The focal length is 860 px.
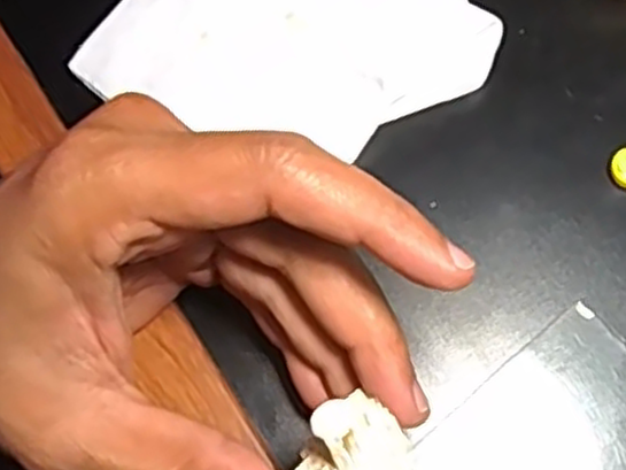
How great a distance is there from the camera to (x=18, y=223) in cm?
19.2

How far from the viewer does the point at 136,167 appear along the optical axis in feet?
0.600

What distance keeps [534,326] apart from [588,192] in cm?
4.8

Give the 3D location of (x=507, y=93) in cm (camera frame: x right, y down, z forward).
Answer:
(6.4, -4.6, 27.6)

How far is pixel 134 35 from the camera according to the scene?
0.285 metres

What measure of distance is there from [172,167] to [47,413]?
6.5 cm

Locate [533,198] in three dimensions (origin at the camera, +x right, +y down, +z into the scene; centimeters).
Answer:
(7.0, -1.2, 26.5)

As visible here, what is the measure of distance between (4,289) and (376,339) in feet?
0.277

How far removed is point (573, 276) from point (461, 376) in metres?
0.047

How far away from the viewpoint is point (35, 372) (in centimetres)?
20.1

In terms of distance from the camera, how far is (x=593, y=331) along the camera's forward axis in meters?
0.247

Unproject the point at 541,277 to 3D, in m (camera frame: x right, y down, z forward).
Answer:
(0.070, 0.013, 0.255)

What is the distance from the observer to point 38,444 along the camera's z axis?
0.654ft

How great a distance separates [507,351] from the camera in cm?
24.7

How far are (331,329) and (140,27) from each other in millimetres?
134

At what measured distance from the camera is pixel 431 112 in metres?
0.275

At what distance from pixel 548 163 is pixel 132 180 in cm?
14.1

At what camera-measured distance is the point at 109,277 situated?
0.193 metres
